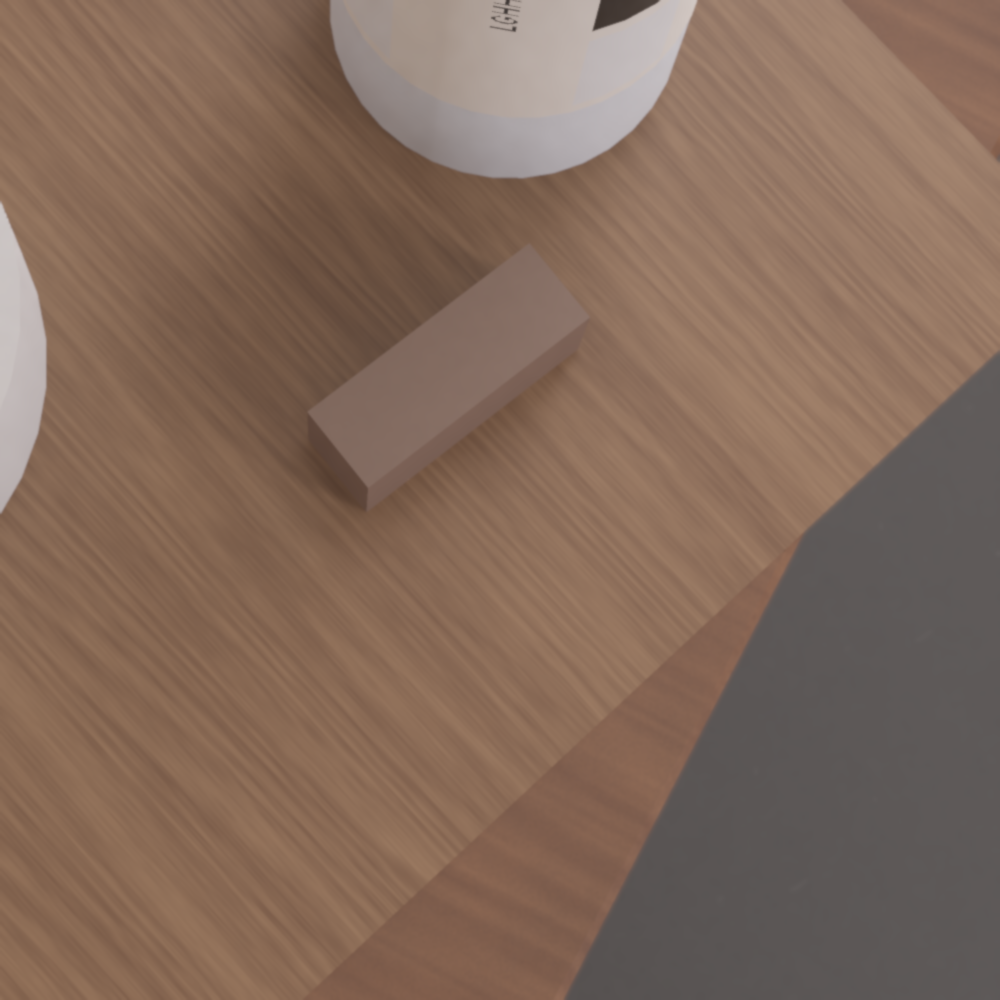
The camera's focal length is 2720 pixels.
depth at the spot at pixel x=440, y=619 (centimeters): 56.0
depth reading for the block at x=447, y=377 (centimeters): 54.2
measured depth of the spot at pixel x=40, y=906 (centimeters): 54.4
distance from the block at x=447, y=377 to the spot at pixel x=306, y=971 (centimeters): 12.2
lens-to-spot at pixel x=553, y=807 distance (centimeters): 55.4
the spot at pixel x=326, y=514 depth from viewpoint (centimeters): 56.2
